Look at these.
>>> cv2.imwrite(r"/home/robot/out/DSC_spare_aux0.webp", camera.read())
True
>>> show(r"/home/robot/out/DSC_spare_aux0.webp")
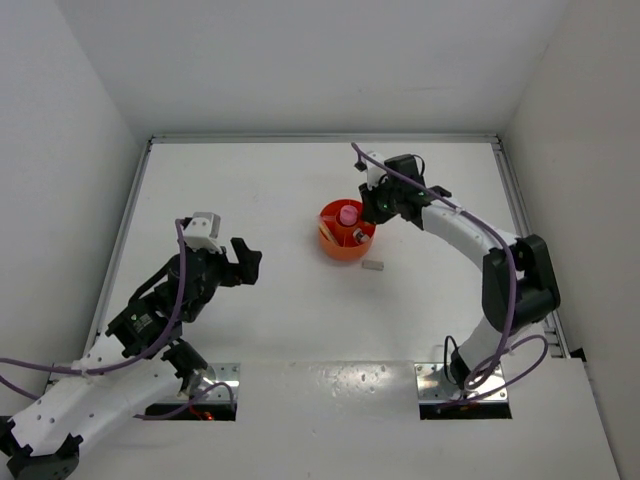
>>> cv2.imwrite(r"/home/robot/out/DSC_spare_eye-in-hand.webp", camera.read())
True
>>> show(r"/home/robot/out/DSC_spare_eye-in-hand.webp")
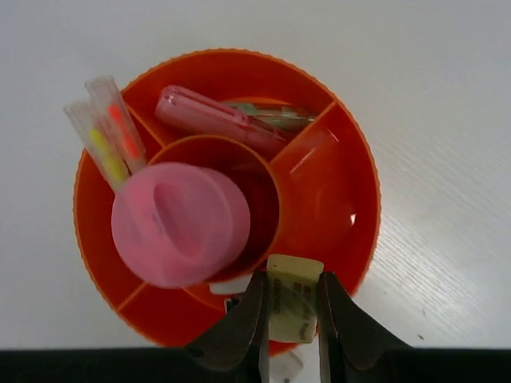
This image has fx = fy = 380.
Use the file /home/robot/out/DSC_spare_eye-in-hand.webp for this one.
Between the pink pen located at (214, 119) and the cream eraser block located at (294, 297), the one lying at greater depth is the pink pen.
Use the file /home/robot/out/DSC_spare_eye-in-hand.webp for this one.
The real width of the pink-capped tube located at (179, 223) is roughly 4.7 cm.
